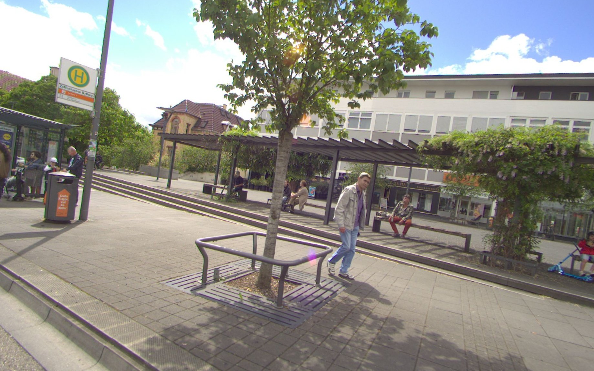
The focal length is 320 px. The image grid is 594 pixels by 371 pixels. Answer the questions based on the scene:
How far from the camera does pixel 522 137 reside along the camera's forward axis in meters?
6.87

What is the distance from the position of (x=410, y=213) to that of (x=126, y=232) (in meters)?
7.73

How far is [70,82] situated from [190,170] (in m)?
31.6

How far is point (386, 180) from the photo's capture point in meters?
32.8

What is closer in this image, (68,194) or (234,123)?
(68,194)

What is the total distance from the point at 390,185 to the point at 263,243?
2739cm

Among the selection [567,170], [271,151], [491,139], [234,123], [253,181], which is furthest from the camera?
[234,123]

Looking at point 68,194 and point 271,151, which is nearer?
point 68,194

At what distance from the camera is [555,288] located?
560cm

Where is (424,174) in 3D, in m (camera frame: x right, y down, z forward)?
(12.46, -1.02, 31.23)

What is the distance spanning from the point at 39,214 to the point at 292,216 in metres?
7.01

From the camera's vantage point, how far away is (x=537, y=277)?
21.3 feet

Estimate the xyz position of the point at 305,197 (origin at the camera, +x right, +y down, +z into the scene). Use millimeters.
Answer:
(317, 455, 12291)

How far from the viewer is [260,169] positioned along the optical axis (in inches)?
671

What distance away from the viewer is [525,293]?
5.60m

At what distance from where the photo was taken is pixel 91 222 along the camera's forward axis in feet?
24.4

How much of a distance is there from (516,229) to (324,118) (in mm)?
5329

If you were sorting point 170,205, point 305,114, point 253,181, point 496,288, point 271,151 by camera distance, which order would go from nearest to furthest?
point 305,114, point 496,288, point 170,205, point 271,151, point 253,181

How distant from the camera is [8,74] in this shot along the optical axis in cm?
7150

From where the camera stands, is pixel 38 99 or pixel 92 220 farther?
pixel 38 99

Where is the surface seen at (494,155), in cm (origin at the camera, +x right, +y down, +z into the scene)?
(441, -64, 716)

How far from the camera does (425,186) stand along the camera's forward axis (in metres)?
31.2

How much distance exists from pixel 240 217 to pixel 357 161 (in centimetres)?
550
